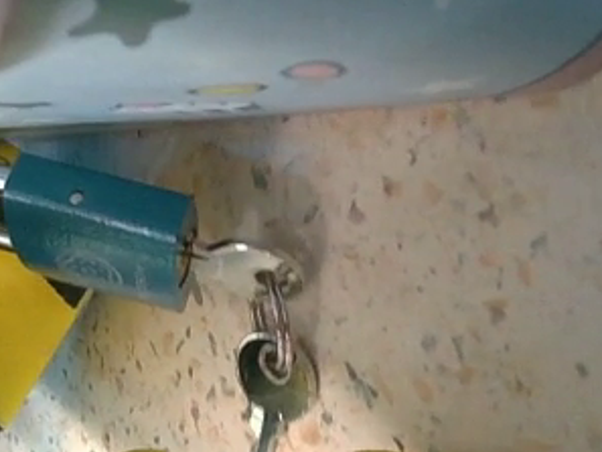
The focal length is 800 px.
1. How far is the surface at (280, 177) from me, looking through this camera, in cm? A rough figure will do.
12cm
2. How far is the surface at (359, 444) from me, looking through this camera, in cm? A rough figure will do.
11cm
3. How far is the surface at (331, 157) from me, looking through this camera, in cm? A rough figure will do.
11cm
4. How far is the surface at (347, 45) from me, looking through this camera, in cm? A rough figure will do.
6cm
